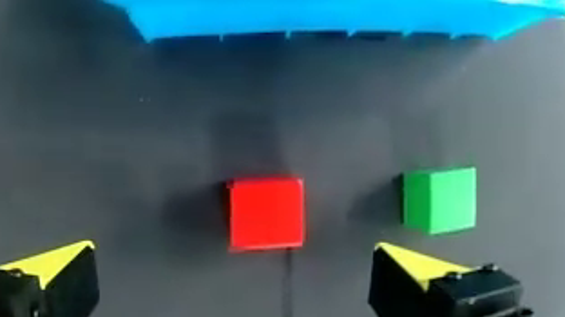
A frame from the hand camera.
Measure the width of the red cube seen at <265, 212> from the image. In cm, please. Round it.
From the image, the width of the red cube seen at <265, 212> is estimated at 3 cm.
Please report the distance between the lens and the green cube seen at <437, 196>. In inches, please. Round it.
Relative to the camera, the green cube seen at <437, 196> sits at a depth of 6 in.
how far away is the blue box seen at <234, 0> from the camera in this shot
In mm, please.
Relative to the camera, the blue box seen at <234, 0> sits at a depth of 135 mm.
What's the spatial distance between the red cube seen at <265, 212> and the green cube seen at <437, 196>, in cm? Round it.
Taking depth into account, the red cube seen at <265, 212> and the green cube seen at <437, 196> are 8 cm apart.
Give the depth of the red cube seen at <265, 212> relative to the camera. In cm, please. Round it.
Seen from the camera, the red cube seen at <265, 212> lies at a depth of 16 cm.
